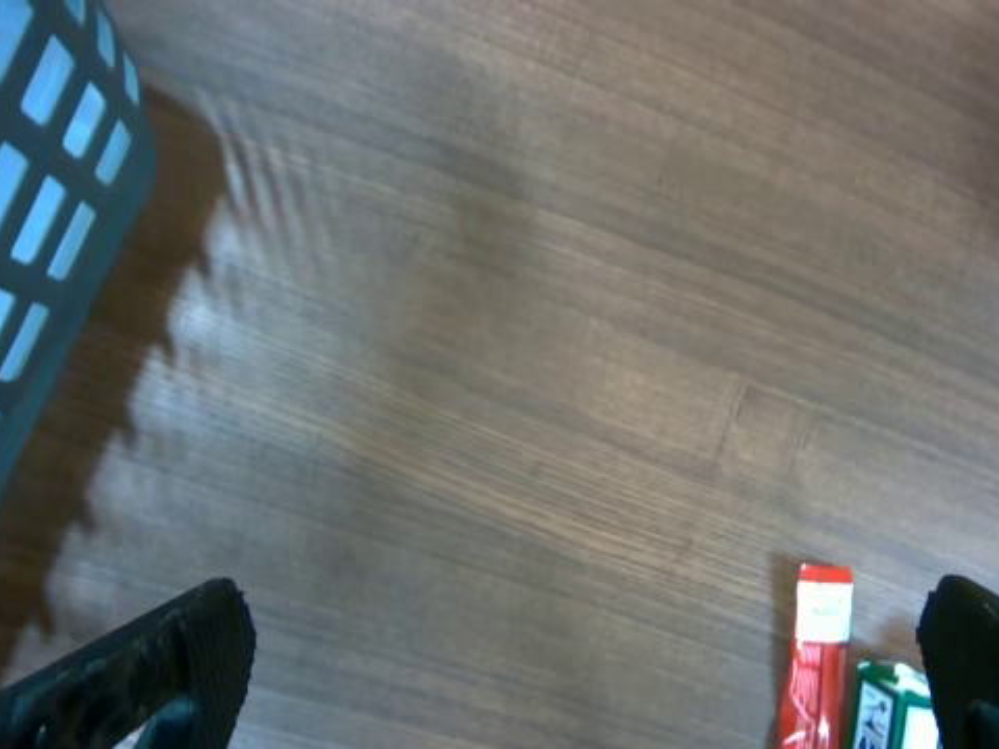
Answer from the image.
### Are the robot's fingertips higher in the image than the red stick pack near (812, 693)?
Yes

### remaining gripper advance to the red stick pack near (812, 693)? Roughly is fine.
14 cm

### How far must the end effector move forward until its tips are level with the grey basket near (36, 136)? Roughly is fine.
13 cm

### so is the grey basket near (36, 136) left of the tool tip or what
Yes

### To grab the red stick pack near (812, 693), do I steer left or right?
Right

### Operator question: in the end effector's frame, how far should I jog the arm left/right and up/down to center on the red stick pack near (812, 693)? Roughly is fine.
Right 10 cm, down 19 cm

